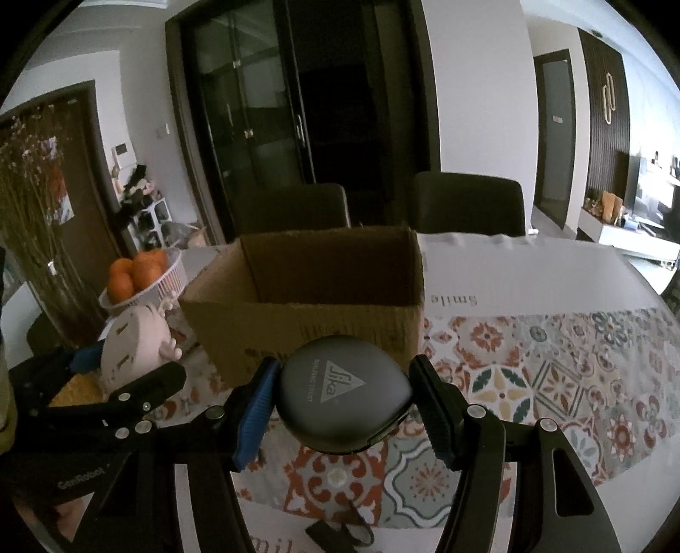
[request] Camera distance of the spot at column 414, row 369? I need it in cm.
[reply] Around 10.2 cm
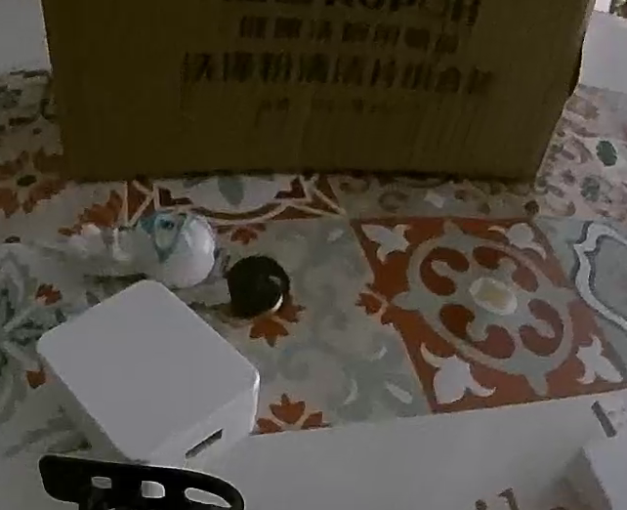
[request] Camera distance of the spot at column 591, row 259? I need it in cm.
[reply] Around 26.5 cm
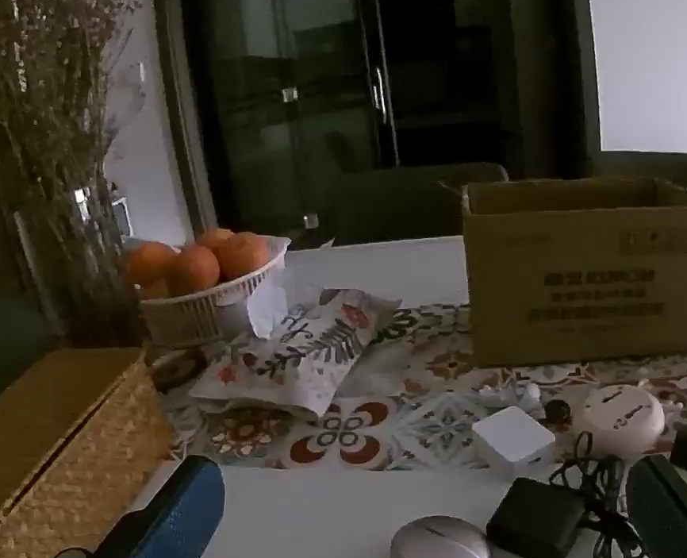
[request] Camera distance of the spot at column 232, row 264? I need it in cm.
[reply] Around 62.3 cm
